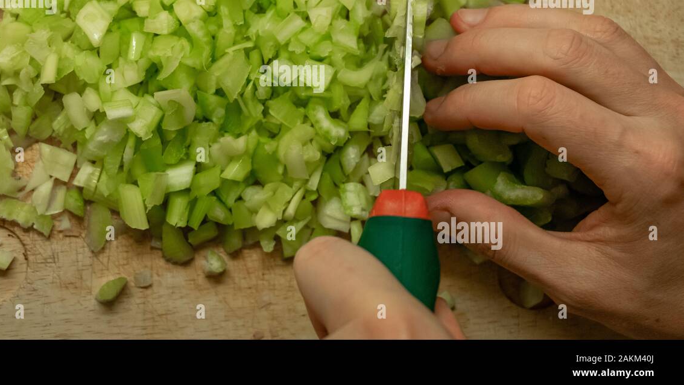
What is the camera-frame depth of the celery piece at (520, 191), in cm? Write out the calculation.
Edge pixels: (496, 177), (551, 203)
True size parallel to the image plane ~ 2.2 cm
Apparent size = sqrt((551 - 496)**2 + (203 - 177)**2) = 61 px
Focal length ~ 720 px
Depth = focal length * true size / apparent size = 720 * 2.2 / 61 = 26.0 cm
